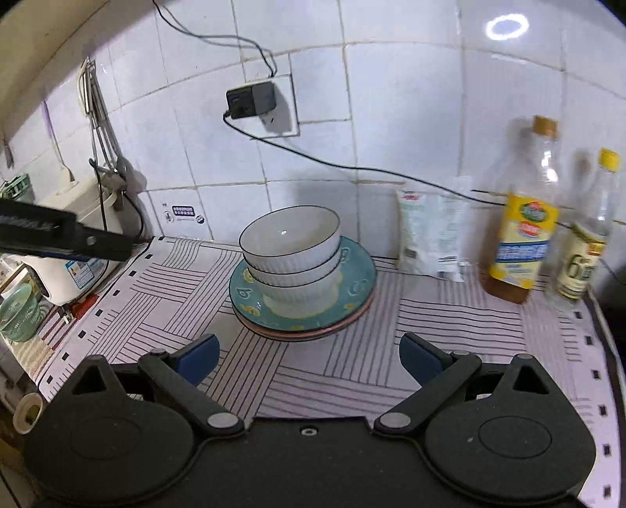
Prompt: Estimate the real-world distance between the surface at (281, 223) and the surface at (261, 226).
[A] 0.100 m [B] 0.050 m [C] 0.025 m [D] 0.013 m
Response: [C] 0.025 m

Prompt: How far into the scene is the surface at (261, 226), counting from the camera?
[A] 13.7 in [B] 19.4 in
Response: [A] 13.7 in

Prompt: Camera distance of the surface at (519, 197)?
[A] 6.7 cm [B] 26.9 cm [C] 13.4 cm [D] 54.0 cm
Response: [B] 26.9 cm

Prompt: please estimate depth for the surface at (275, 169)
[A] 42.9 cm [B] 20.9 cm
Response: [A] 42.9 cm

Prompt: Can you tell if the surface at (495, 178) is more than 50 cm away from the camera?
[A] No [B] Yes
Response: [A] No

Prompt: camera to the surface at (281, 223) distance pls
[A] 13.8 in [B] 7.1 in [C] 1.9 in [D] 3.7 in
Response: [A] 13.8 in

